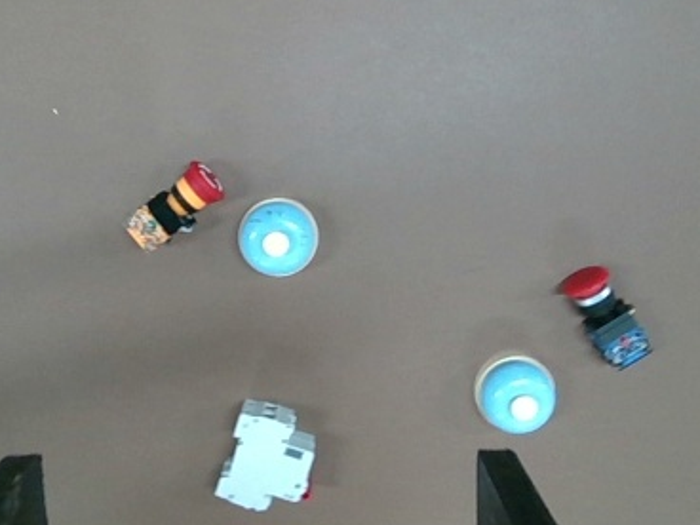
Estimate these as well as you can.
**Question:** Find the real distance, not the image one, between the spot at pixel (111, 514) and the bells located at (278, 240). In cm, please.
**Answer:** 28.9 cm

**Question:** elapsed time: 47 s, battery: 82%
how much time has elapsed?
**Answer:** 47 seconds have elapsed.

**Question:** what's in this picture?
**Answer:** a few electrical-looking parts are spread out on a plain grey-brown surface, with dark gripper fingers showing at the bottom edge.

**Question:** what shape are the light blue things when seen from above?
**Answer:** round, like discs

